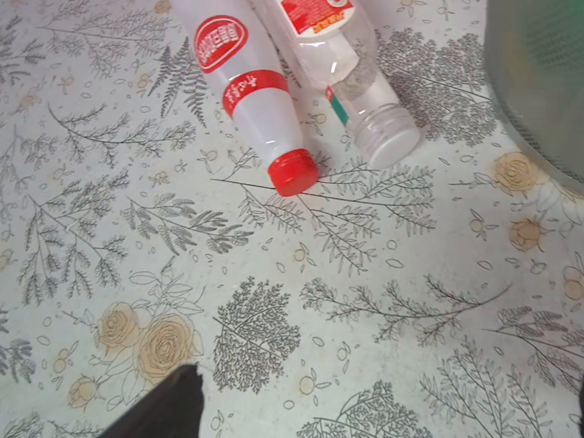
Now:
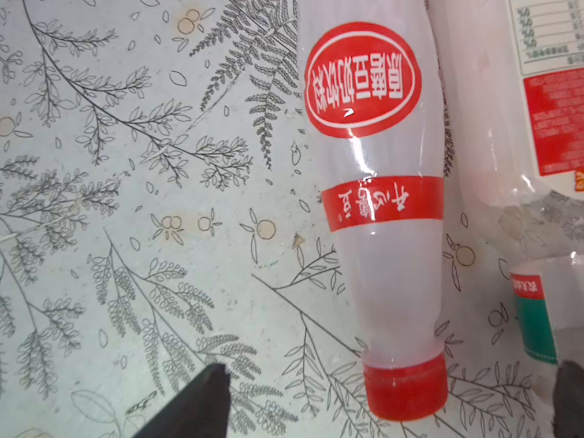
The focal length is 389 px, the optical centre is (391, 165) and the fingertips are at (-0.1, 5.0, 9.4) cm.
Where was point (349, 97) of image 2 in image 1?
[214, 49]
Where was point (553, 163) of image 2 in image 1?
[302, 27]
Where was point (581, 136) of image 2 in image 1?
[311, 12]
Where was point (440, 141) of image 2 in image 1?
[275, 60]
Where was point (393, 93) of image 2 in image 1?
[233, 38]
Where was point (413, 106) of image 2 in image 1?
[245, 40]
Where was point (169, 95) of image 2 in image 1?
[142, 118]
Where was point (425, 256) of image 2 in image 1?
[276, 105]
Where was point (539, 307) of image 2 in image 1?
[334, 100]
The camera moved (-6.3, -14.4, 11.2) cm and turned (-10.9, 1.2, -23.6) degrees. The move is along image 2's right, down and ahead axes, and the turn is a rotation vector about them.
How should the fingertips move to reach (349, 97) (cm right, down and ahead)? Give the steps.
In image 1: (214, 49)
Lens distortion: small
With the camera's turn undone = (214, 49) rotated by (10.9, -1.2, 23.6) degrees = (270, -109)
Disparity in y = -109 − 97 = -206 px
Pixels from centre = -109 − 165 = -274 px
Depth = (focal length × move down − pixels from centre × move ahead) / disparity = (389 × (-14.4) − (-274) × 11.2) / (-206) = (-5601.6 − (-3068.8)) / (-206) = -2532.8 / (-206) = 12.3 cm
Right of the camera ≈ -1.3 cm
Down from the camera ≈ -2.0 cm
From the fingertips = (right, down, depth) − fingertips = (-1.3, -2.0, 12.3) − (-0.1, 5.0, 9.4) = (-1.2, -7.0, 2.9) cm
Between the fingers? no
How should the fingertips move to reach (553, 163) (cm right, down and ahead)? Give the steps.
In image 1: (302, 27)
Lens distortion: small
With the camera's turn undone = (302, 27) rotated by (10.9, -1.2, 23.6) degrees = (370, -92)
Disparity in y = -92 − 163 = -255 px
Pixels from centre = -92 − 165 = -257 px
Depth = (focal length × move down − pixels from centre × move ahead) / disparity = (389 × (-14.4) − (-257) × 11.2) / (-255) = (-5601.6 − (-2878.4)) / (-255) = -2723.2 / (-255) = 10.7 cm
Right of the camera = (x − centre x) × depth / focal length = (553 − 391) × 10.7 / 389 = 4.5 cm
Down from the camera = (y − centre y) × depth / focal length = (163 − 165) × 10.7 / 389 = -0.1 cm
From the fingertips = (right, down, depth) − fingertips = (4.5, -0.1, 10.7) − (-0.1, 5.0, 9.4) = (4.6, -5.1, 1.3) cm
Between the fingers? no
